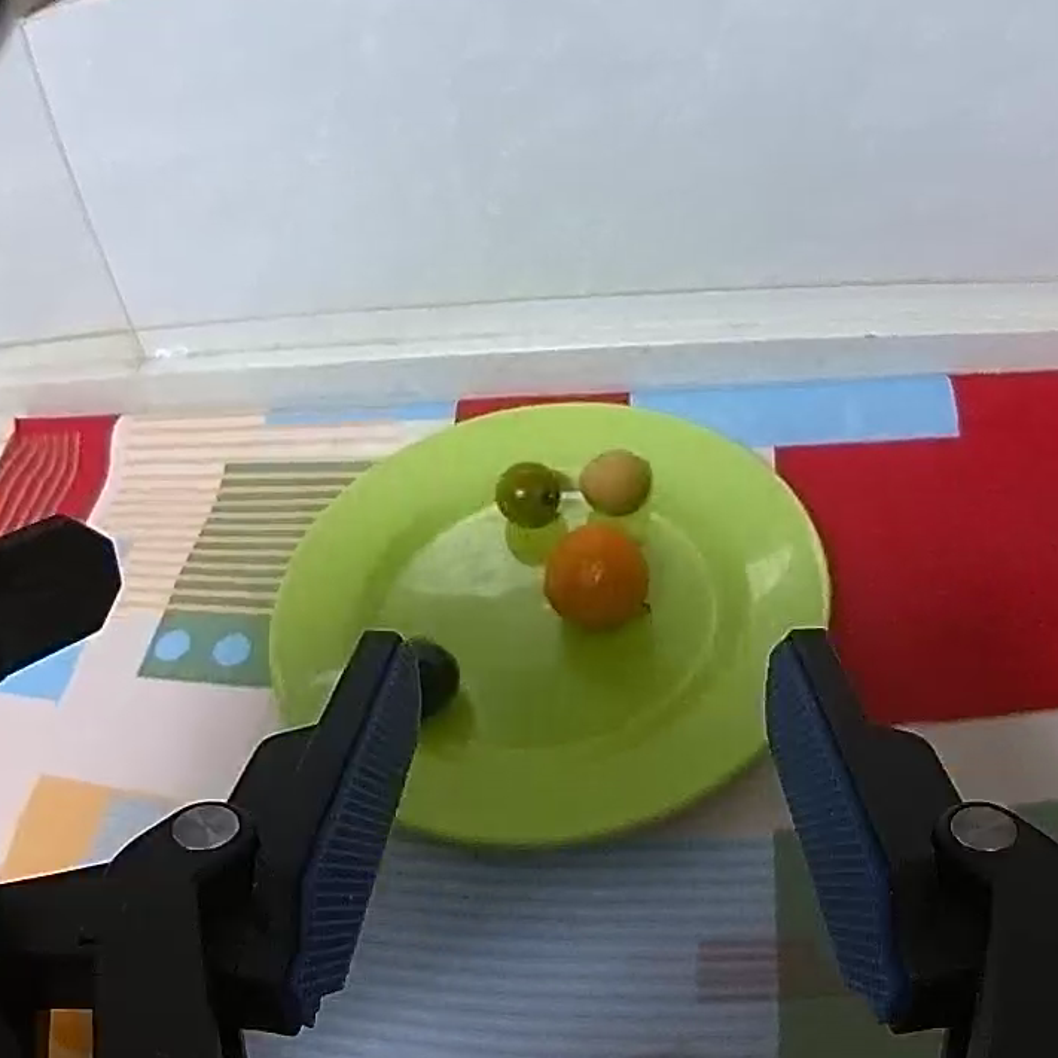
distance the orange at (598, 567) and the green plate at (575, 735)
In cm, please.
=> 6.3
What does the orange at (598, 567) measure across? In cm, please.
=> 3.9
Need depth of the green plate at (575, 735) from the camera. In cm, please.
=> 31.2
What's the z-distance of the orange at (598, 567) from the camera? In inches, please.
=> 13.2
